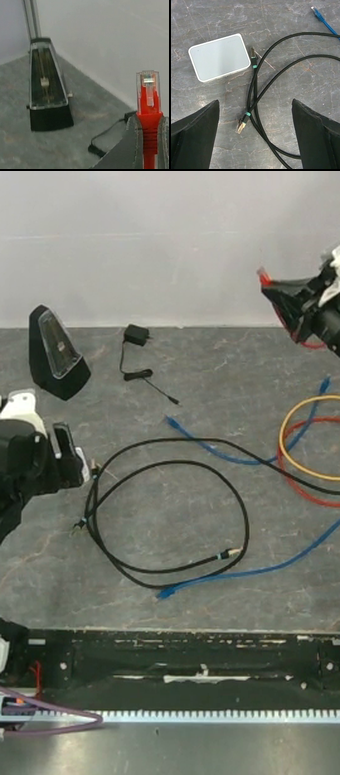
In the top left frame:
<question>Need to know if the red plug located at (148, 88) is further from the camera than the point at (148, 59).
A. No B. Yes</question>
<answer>A.</answer>
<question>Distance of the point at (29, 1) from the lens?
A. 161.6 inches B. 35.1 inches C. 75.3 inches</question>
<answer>B.</answer>
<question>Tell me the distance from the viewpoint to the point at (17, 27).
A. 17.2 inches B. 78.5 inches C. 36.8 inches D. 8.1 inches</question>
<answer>C.</answer>
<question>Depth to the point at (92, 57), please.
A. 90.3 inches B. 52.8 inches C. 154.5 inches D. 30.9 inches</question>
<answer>D.</answer>
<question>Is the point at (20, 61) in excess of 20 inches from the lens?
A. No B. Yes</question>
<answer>B.</answer>
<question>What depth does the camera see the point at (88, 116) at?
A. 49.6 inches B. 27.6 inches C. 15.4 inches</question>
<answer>B.</answer>
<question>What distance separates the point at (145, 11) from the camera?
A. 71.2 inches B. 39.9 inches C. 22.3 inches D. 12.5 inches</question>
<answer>C.</answer>
